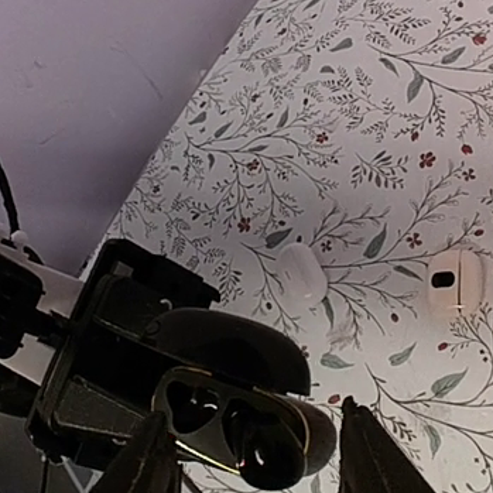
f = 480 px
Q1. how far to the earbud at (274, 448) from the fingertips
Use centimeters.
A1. Looks like 0.8 cm.

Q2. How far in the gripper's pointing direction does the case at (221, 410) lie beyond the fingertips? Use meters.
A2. Roughly 0.019 m ahead of the tips.

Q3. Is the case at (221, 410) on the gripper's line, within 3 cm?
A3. yep

